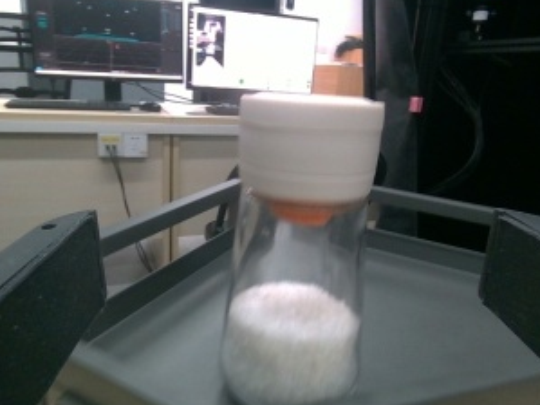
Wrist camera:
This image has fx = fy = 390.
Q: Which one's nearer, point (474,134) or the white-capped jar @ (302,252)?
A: Should be the white-capped jar @ (302,252).
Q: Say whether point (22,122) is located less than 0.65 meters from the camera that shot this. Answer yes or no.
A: No
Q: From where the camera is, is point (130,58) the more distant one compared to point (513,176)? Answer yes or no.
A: Yes
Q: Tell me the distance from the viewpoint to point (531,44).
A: Roughly 1.15 meters.
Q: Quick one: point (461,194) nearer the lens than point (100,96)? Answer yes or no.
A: Yes
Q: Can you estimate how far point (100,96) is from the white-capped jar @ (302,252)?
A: Roughly 2.01 meters.
